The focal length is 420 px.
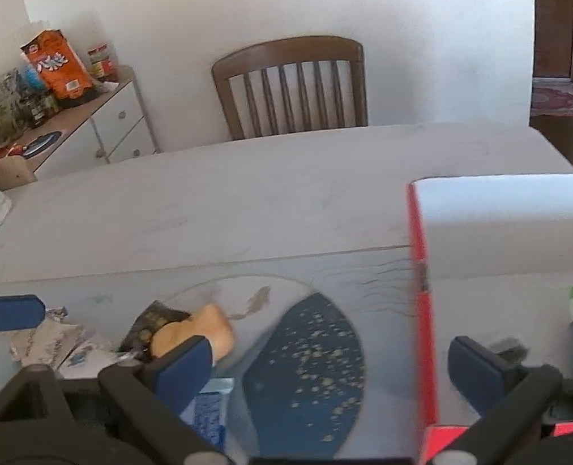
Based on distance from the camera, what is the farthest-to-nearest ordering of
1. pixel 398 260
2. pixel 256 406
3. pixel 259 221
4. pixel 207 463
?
pixel 259 221 → pixel 398 260 → pixel 256 406 → pixel 207 463

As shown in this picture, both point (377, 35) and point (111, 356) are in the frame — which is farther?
point (377, 35)

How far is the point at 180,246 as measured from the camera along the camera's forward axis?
0.509 m

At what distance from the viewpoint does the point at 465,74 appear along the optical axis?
46.30 inches

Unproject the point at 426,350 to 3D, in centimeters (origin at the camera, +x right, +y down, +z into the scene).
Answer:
(7.3, 6.2, 20.7)

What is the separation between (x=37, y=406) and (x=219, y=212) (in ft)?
1.564

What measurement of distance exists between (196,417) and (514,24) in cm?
132.3

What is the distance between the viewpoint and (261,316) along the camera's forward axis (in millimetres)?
394

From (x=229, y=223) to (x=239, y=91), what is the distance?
0.866 metres

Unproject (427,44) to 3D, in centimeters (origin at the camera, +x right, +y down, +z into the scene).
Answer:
(41.3, -57.6, 113.8)

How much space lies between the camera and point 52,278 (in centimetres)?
51.5

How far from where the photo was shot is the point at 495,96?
3.944 feet

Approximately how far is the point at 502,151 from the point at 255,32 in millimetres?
903

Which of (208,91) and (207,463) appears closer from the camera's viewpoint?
(207,463)

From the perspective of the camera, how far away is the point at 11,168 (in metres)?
0.798

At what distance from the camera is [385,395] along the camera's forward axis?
301 mm

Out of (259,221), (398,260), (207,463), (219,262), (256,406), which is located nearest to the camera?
(207,463)

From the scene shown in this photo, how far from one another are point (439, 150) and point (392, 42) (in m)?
0.747

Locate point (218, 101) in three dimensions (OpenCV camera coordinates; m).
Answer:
(-0.230, -0.428, 1.328)

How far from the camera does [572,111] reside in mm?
2154

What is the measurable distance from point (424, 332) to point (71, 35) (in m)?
1.464

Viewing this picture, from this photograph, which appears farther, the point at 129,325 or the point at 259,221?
the point at 259,221

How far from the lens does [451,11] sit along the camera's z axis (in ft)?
3.471
